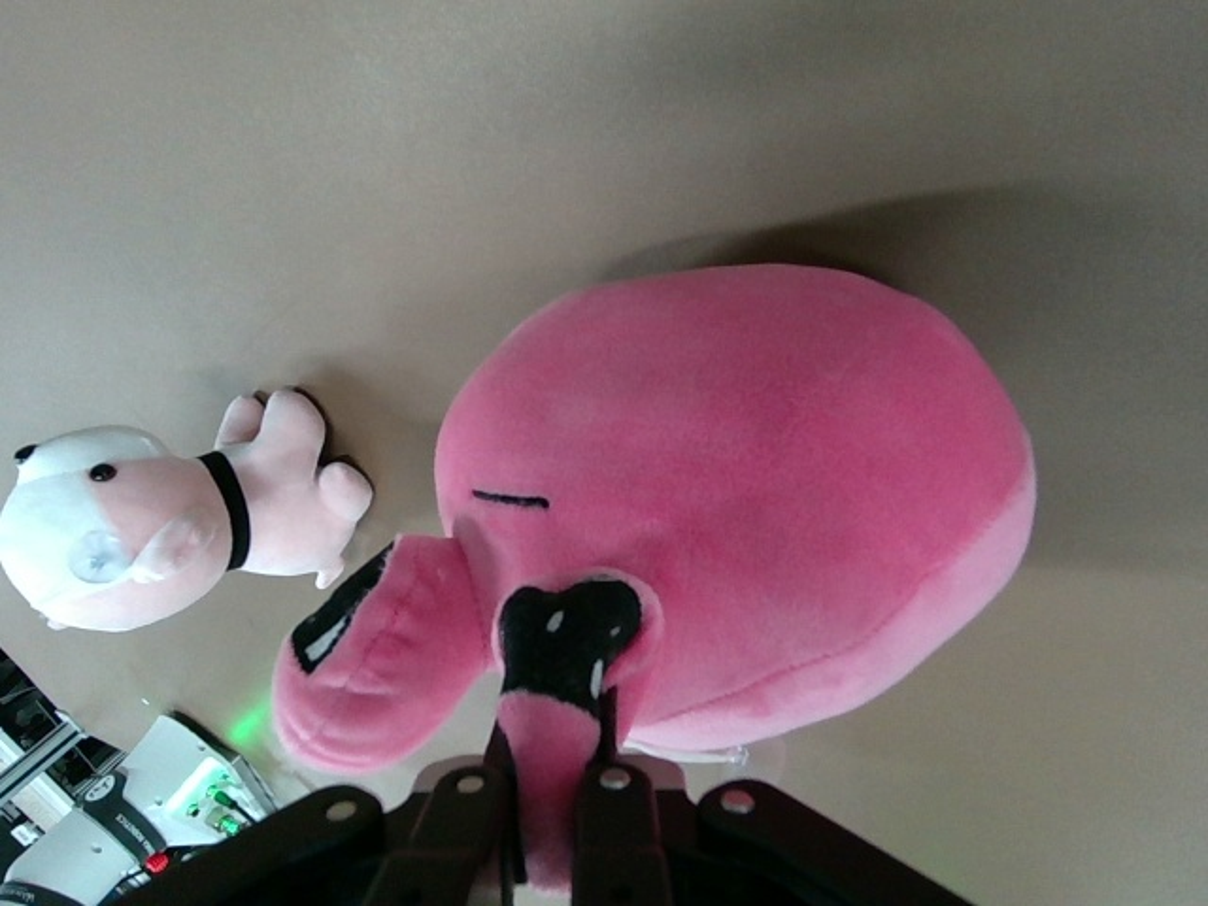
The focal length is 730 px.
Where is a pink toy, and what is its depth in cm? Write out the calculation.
Location: (731, 489)
Edges: (298, 756), (968, 342)
Apparent size = sqrt((968 - 298)^2 + (756 - 342)^2) = 788 px
Actual size ≈ 18.6 cm
Distance = focal length * actual size / apparent size = 730 * 18.6 / 788 = 17.2 cm
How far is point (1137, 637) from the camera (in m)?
0.29
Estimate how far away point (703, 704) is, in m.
0.16
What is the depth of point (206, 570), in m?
0.40
